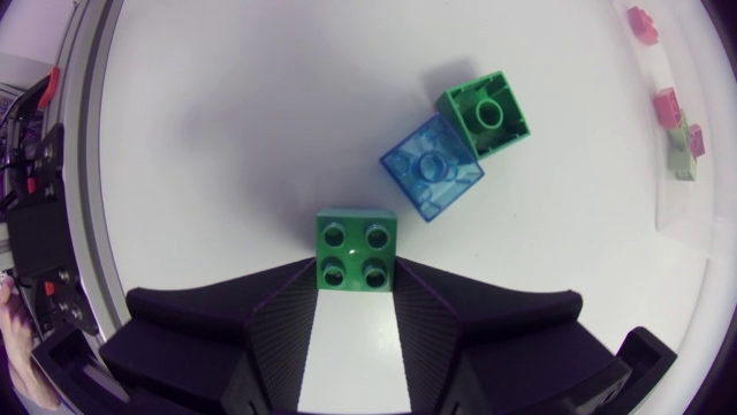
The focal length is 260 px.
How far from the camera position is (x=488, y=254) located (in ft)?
0.401

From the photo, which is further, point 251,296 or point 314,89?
point 314,89

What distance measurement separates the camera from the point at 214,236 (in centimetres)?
12.7

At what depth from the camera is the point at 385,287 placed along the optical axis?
94mm

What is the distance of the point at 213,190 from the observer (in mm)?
126

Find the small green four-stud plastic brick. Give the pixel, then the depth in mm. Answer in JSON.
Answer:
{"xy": [357, 244], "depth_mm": 94}

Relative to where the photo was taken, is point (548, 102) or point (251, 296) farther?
point (548, 102)

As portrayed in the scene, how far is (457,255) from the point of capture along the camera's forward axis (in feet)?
0.403

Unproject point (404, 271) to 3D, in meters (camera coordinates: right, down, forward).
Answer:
(0.015, 0.025, 0.082)

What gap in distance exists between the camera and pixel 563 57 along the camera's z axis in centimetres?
11.2

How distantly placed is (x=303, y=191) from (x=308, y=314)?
0.058 m

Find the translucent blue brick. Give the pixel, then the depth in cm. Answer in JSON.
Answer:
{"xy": [432, 167], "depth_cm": 10.2}

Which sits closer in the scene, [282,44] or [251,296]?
[251,296]

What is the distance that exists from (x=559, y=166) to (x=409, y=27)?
0.374 ft

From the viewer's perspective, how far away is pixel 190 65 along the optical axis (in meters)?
0.122

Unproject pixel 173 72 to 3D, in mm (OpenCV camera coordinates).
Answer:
(-117, -77, 122)

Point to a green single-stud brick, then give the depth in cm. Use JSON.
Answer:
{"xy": [488, 113], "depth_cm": 10.2}

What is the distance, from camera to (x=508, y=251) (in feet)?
0.400

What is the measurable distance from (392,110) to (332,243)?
2.70 inches

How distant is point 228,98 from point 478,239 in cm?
15.0
